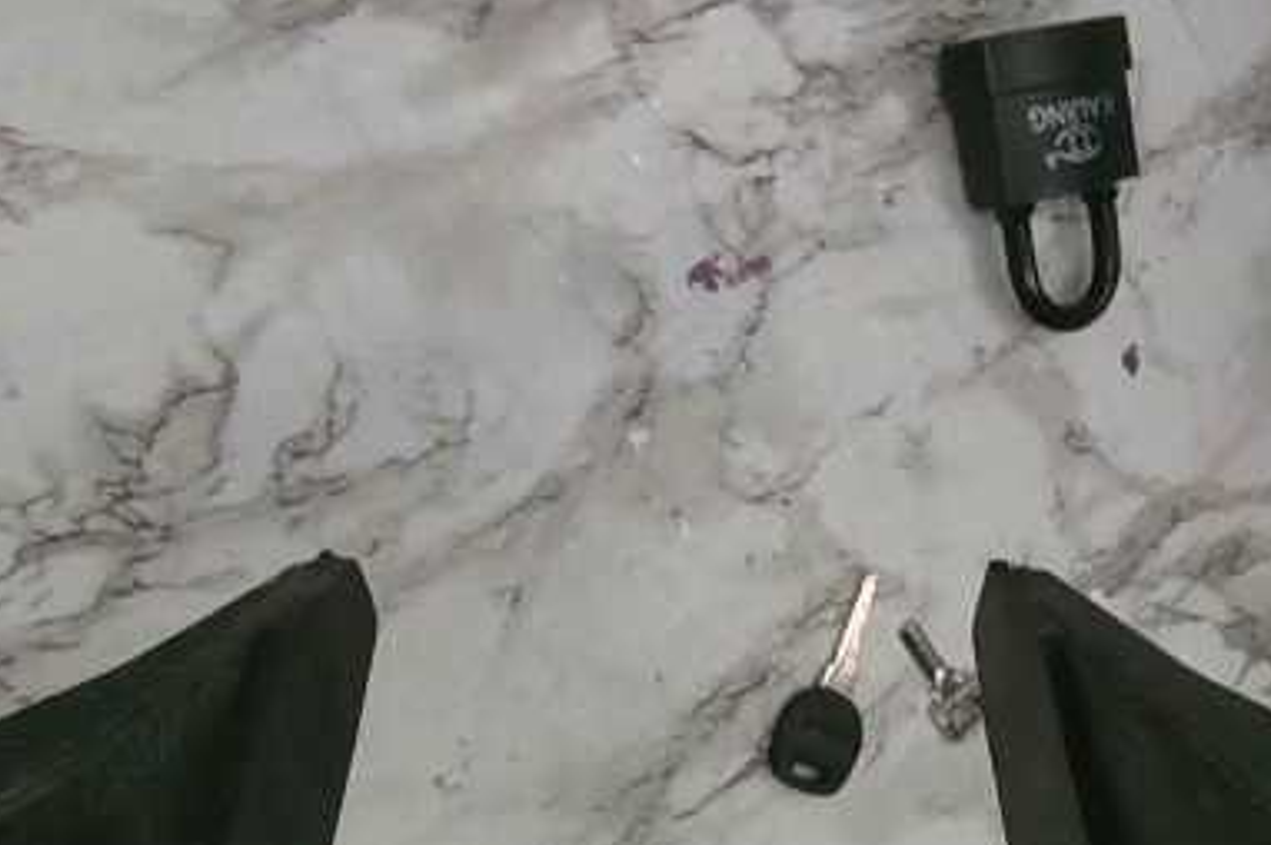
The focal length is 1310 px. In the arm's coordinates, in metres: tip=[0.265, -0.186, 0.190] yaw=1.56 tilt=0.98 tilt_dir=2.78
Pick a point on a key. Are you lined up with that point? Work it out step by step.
Key: pixel (820, 733)
Spot straight below the gripper: (352, 526)
Offset right in the image: about 0.127 m
Offset up in the image: about -0.059 m
Image right, in the arm's axes = (cos(yaw), sin(yaw)) = (cos(1.56), sin(1.56)) = (0.011, 1.000)
Image up, in the arm's axes = (-sin(yaw), cos(yaw)) = (-1.000, 0.011)
Move = offset right * image right + offset up * image up = 0.127 * (0.011, 1.000) + (-0.059) * (-1.000, 0.011) = (0.060, 0.126) m
Target = tip + move = (0.265, -0.186) + (0.060, 0.126) = (0.325, -0.060) m
Length of the move = sqrt(0.060^2 + 0.126^2) = 0.140 m
Lined up (within 0.02 m)? 0.140 >= 0.02, so no
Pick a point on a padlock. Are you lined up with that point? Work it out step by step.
Padlock: pixel (1039, 98)
Spot straight below the gripper: (352, 526)
Offset right in the image: about 0.180 m
Offset up in the image: about 0.117 m
Image right, in the arm's axes = (cos(yaw), sin(yaw)) = (cos(1.56), sin(1.56)) = (0.011, 1.000)
Image up, in the arm's axes = (-sin(yaw), cos(yaw)) = (-1.000, 0.011)
Move = offset right * image right + offset up * image up = 0.180 * (0.011, 1.000) + 0.117 * (-1.000, 0.011) = (-0.115, 0.181) m
Target = tip + move = (0.265, -0.186) + (-0.115, 0.181) = (0.150, -0.005) m
Length of the move = sqrt((-0.115)^2 + 0.181^2) = 0.214 m
Lined up (within 0.02 m)? 0.214 >= 0.02, so no
